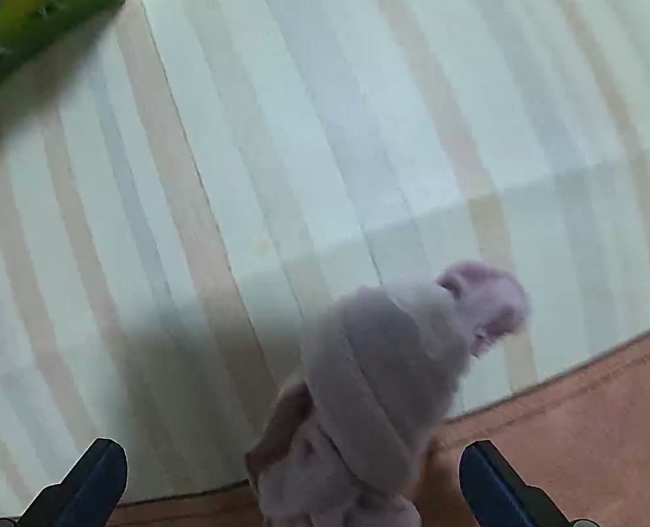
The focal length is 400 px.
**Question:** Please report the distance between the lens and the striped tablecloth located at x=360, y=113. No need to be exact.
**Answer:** about 0.14m

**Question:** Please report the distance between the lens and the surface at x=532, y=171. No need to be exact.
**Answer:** about 0.14m

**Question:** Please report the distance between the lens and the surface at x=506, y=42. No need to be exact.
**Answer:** about 0.14m

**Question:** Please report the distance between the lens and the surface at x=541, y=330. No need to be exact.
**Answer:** about 0.14m

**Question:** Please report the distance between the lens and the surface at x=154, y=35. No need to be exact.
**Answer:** about 0.14m

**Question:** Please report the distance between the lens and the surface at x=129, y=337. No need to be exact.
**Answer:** about 0.14m

